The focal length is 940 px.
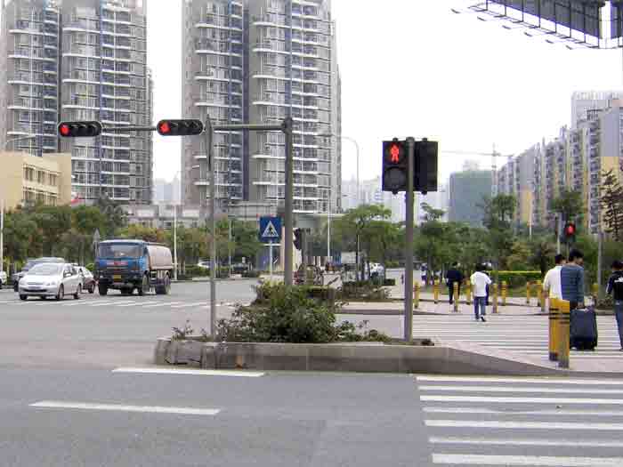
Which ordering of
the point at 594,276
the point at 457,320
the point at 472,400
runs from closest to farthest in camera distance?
the point at 472,400 < the point at 457,320 < the point at 594,276

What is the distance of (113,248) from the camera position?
44.3 m

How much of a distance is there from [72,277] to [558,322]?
93.1 feet

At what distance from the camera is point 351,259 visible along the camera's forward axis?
7431 cm

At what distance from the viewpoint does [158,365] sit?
577 inches

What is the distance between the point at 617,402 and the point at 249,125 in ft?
44.1

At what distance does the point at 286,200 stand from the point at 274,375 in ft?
37.6

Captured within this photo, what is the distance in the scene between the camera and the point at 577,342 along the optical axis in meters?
17.2

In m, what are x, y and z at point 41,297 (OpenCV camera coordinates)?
(-11.35, 2.69, 39.34)

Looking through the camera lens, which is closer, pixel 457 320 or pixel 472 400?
pixel 472 400

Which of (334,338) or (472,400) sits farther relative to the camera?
(334,338)

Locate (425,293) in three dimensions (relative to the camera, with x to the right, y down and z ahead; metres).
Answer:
(5.87, 3.11, 48.06)

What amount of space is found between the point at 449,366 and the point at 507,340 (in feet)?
22.4

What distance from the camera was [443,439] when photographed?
874 cm

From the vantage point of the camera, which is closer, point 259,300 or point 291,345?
point 291,345

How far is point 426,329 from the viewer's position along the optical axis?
23.5 metres

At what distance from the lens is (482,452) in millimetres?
8180

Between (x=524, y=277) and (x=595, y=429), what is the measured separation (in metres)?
41.6

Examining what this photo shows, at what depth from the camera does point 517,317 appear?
97.0ft

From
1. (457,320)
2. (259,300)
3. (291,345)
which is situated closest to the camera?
(291,345)

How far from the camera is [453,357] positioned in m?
13.8

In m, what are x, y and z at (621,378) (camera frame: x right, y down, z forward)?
(4.54, 2.12, 13.70)

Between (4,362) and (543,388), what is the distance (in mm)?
8439
